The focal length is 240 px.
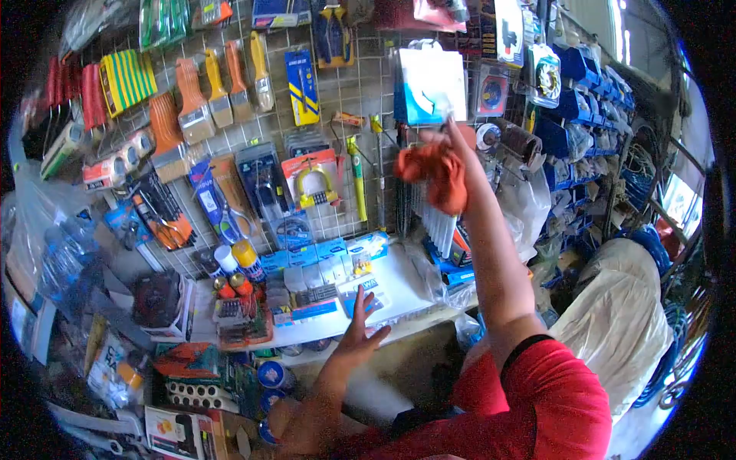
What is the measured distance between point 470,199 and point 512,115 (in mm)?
591

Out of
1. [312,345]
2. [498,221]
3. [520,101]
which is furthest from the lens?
[312,345]

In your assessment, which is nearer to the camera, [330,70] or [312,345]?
[330,70]

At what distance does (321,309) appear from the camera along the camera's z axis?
0.696m

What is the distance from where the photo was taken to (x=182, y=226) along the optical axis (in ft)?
1.616

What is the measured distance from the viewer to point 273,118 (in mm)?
516

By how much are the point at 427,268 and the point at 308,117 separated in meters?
0.578

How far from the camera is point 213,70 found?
0.337 metres

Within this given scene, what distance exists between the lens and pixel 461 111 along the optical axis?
375mm

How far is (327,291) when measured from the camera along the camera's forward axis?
0.722 m

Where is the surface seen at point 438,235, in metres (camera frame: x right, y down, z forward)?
(0.239, 0.039, 0.707)

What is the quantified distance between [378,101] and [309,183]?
11.02 inches

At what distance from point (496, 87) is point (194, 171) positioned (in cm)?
89.7

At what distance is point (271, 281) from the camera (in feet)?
2.321

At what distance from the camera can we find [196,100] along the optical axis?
0.348 meters

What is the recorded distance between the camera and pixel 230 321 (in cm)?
60.7

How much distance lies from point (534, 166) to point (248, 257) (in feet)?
3.064

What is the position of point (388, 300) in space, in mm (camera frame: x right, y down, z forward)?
(87, 245, 717)

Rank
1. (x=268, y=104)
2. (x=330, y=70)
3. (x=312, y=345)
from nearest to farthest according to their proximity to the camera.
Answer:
(x=268, y=104), (x=330, y=70), (x=312, y=345)

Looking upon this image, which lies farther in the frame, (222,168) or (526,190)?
(526,190)

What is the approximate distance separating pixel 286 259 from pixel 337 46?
0.619m

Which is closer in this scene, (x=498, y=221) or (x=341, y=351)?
(x=498, y=221)

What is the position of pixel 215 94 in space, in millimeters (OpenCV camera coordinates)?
(-303, -267, 370)
